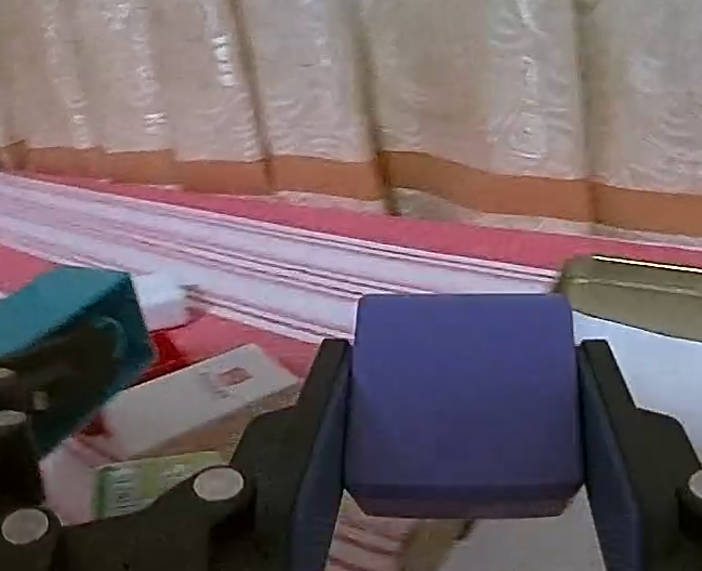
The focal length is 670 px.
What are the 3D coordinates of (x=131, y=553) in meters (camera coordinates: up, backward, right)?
(-0.034, -0.077, -0.029)

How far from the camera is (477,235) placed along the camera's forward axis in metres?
0.442

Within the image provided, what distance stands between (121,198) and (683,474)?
542mm

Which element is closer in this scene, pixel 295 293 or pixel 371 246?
pixel 295 293

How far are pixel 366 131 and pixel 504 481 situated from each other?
390 mm

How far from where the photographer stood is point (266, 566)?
75mm

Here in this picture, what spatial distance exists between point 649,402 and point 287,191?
33.2 centimetres

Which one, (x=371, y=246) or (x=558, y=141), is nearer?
(x=558, y=141)

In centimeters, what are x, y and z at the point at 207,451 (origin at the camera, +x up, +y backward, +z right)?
(-6.2, -23.7, -5.4)

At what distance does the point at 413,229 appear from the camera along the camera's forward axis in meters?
0.457

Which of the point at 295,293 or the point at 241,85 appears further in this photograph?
the point at 241,85

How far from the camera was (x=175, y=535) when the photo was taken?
75 millimetres

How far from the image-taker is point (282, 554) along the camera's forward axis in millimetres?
76

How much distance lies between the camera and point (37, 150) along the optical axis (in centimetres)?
63.2

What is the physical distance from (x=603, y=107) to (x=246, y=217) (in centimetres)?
27.1

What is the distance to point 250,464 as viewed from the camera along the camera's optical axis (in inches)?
3.52

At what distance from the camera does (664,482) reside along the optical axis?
0.078 meters
